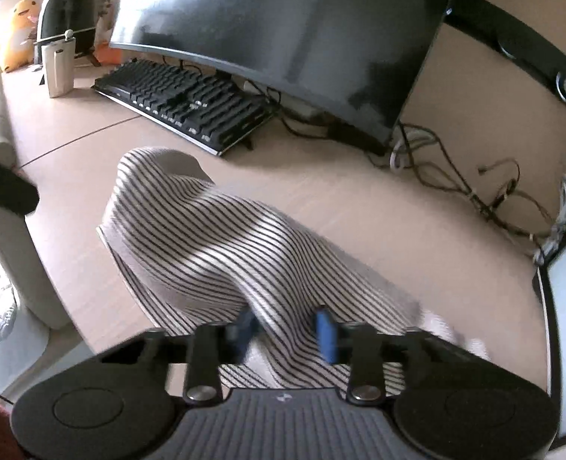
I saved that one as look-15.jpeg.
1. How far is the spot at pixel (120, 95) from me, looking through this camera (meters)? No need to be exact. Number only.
0.41
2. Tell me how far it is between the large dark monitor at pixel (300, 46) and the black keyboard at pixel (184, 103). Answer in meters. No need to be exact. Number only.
0.20
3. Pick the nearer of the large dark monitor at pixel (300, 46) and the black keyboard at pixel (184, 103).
large dark monitor
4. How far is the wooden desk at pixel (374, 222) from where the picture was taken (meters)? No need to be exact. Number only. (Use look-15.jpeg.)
0.35
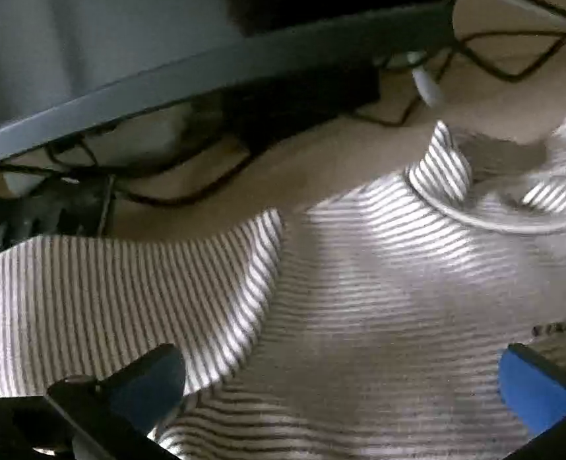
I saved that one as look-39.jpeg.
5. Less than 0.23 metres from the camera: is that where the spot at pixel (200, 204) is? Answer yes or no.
no
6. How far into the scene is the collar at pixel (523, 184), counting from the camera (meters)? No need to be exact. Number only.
0.22
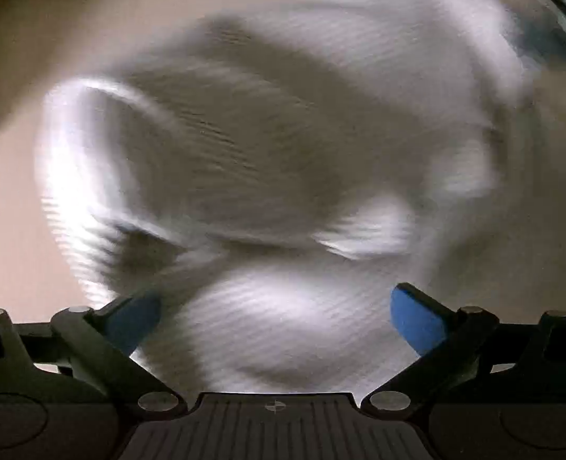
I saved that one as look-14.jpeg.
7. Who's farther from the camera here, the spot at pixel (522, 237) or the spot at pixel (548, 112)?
spot at pixel (548, 112)
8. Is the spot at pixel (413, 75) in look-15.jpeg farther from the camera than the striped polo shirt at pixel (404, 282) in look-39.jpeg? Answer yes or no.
yes
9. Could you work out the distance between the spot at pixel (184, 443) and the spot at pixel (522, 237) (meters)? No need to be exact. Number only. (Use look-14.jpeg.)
0.21
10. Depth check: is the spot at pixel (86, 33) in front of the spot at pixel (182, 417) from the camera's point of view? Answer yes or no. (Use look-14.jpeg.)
no
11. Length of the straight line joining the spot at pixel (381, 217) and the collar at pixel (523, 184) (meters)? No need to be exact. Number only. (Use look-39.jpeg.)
0.07
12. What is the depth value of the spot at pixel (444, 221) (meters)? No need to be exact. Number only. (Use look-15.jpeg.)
0.40
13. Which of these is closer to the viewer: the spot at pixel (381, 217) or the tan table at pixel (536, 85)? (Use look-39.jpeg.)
spot at pixel (381, 217)
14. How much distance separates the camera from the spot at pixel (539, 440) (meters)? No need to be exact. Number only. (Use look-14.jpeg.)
0.05
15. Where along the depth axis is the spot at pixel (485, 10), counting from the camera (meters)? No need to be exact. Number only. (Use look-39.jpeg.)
0.34
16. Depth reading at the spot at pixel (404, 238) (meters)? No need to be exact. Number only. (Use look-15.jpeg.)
0.35
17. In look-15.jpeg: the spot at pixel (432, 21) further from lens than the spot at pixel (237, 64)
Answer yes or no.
no
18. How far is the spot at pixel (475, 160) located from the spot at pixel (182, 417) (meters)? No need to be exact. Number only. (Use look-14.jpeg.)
0.20
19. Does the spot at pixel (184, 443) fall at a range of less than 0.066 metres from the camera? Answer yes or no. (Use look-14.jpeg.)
yes
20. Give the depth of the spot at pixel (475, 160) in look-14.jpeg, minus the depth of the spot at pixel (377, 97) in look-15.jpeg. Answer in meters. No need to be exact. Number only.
-0.09
